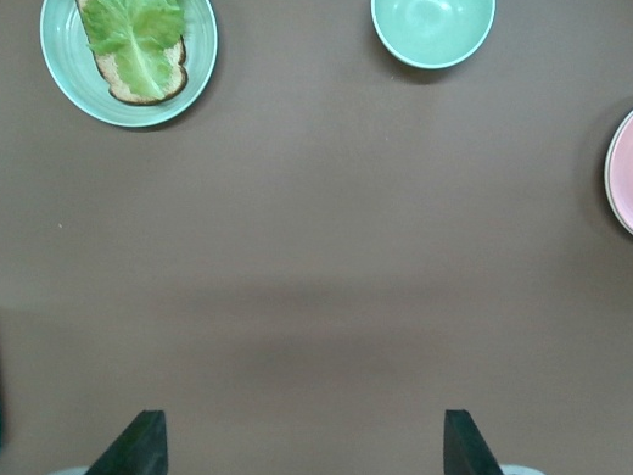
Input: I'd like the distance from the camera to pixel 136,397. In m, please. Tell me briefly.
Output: Seen from the camera, pixel 136,397 lies at a depth of 0.625 m.
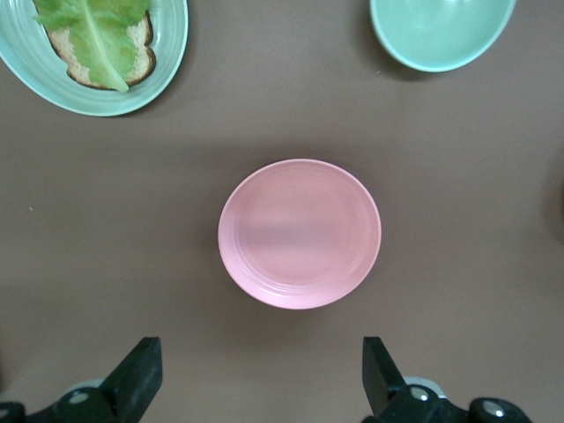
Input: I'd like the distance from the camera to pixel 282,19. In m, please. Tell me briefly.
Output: Seen from the camera, pixel 282,19 lies at a depth of 0.361 m.
